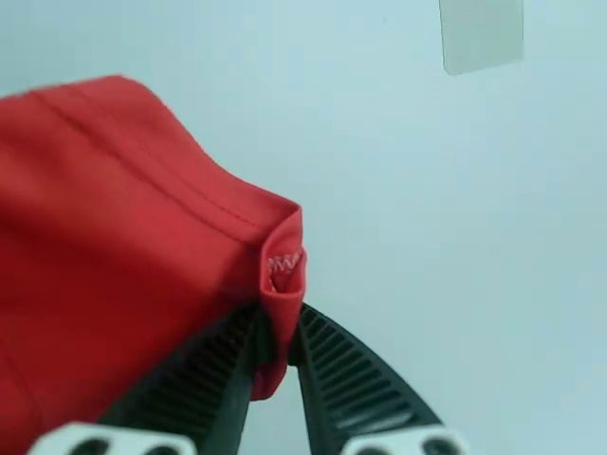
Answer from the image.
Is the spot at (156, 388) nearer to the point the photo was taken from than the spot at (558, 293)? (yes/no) Yes.
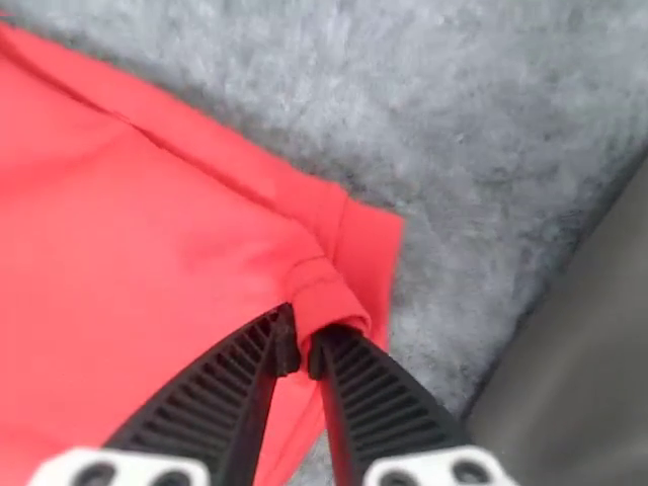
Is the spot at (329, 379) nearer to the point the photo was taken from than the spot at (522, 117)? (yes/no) Yes.
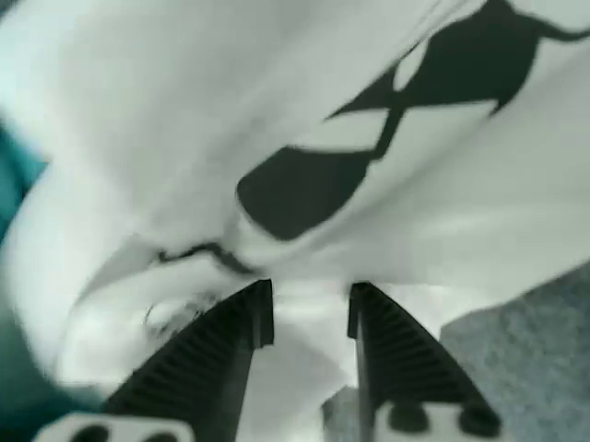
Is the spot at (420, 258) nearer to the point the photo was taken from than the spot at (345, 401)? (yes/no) Yes.
